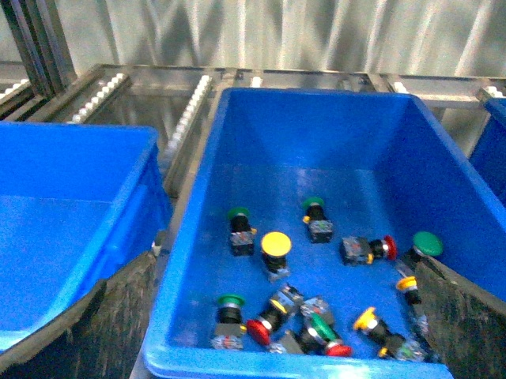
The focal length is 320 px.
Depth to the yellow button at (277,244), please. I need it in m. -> Close to 0.432 m.
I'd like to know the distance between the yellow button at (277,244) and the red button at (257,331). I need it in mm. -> Just about 117 mm.
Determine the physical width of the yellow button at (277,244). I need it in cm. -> I'd say 4.1 cm.
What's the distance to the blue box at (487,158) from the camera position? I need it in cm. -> Depth: 55.1 cm.
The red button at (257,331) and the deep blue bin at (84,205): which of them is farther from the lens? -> The deep blue bin is further.
